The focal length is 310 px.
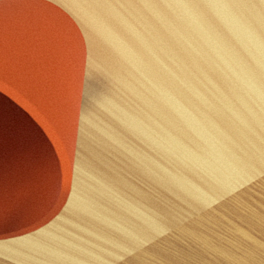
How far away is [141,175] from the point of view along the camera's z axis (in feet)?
0.741

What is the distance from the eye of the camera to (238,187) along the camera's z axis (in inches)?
8.99

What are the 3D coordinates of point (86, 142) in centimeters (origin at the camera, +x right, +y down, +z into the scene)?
(-3.0, 0.7, 21.1)

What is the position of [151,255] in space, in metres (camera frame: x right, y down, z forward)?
(0.018, 0.113, 0.286)

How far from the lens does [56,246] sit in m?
0.282

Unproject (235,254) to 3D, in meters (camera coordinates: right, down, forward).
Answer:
(0.096, 0.114, 0.281)

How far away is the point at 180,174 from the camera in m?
0.224

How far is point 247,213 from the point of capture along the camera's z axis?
0.246m

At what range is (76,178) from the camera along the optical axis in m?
0.231

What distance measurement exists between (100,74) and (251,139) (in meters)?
0.106

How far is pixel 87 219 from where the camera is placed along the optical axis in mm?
258

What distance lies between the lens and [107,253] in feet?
0.936

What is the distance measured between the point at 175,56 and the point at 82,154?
9.3 cm

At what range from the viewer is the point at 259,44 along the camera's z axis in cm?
16.4

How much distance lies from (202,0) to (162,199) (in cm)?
14.7

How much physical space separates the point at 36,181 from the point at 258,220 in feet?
0.637
